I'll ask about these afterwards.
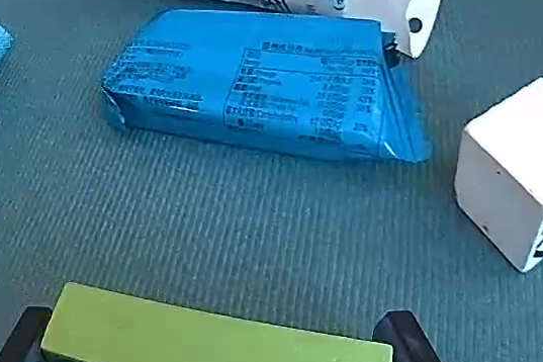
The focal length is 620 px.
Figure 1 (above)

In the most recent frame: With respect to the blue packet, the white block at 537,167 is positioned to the right in the frame.
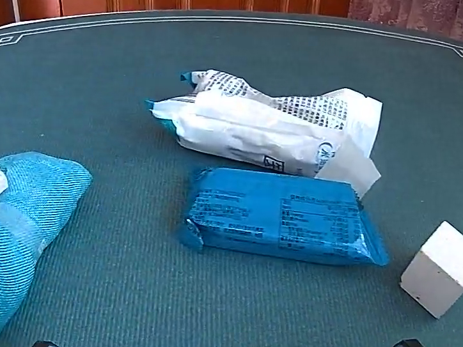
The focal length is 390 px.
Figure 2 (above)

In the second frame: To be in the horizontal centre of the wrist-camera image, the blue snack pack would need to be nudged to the left.
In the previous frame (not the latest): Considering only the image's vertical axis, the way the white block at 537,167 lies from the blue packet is down.
